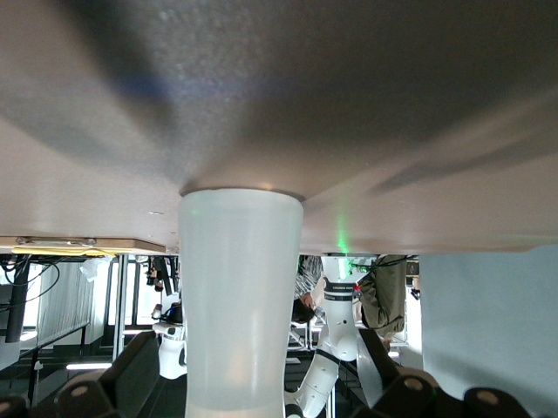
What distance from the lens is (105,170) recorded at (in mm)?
139

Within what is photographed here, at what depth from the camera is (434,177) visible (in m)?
0.144

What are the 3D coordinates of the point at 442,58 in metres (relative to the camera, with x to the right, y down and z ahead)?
(0.031, -0.029, 0.063)

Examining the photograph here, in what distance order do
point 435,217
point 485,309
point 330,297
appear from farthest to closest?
point 485,309 > point 330,297 > point 435,217

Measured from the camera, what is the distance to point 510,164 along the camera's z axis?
12.3cm

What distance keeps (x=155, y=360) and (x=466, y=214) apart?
22.9 centimetres

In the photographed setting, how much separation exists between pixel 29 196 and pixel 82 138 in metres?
0.133

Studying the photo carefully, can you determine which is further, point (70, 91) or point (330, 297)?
point (330, 297)

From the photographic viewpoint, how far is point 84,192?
185 mm

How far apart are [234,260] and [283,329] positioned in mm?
46

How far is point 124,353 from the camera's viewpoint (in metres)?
0.126

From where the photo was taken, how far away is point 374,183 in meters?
0.156

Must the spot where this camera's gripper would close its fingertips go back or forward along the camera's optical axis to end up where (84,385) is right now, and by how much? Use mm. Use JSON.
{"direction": "back", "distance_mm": 59}

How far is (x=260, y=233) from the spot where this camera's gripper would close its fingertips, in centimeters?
4.8

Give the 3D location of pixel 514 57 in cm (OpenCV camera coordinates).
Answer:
(4.4, -2.9, 6.3)

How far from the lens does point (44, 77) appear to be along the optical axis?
0.227ft

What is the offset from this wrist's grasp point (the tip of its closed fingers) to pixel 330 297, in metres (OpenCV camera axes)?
(0.198, 0.274, 1.130)

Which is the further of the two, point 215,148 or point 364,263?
point 364,263

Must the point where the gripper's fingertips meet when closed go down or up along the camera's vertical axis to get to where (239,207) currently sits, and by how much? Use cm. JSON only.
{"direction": "up", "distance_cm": 6.1}

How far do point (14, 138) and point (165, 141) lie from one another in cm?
4.6

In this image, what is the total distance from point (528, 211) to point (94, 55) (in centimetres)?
26.6

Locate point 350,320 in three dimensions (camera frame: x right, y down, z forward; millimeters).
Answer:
(263, 417, 1268)

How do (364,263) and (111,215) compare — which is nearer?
(111,215)

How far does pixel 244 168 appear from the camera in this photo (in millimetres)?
133

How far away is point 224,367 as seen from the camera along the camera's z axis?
161mm

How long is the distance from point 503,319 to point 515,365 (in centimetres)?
18.9

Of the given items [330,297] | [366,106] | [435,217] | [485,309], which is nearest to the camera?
[366,106]
